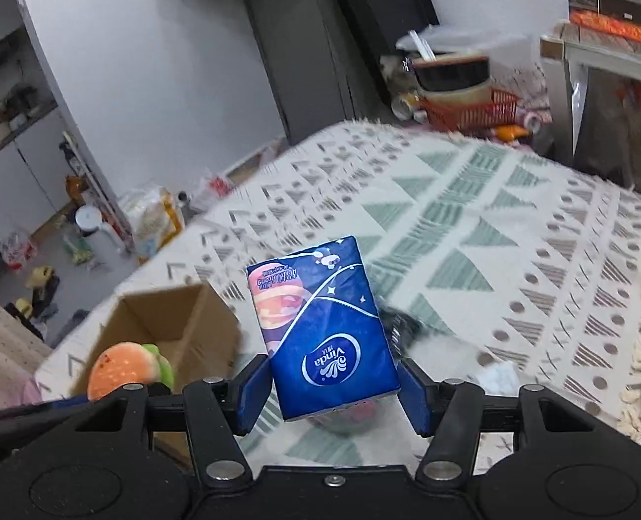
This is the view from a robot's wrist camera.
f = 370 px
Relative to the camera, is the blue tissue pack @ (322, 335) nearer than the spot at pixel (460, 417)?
No.
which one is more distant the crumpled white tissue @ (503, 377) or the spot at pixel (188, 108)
The spot at pixel (188, 108), I'd say.
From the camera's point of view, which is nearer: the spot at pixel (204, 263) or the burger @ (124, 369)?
Looks like the burger @ (124, 369).
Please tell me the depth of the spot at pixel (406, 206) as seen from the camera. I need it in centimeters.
54.9 centimeters or so.
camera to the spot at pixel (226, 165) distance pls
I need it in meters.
About 1.673 meters.
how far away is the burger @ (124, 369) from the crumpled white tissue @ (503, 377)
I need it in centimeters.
They're about 29.5 centimeters apart.
